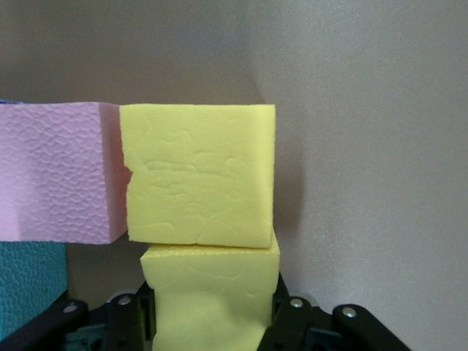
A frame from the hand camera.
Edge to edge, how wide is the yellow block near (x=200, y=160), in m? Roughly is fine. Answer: 0.06 metres
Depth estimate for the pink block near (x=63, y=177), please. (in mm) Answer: 116 millimetres
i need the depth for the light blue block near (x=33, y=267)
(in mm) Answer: 160 millimetres
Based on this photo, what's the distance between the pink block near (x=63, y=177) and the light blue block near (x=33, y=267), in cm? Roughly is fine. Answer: 8 centimetres
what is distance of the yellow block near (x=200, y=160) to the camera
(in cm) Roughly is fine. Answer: 11 centimetres
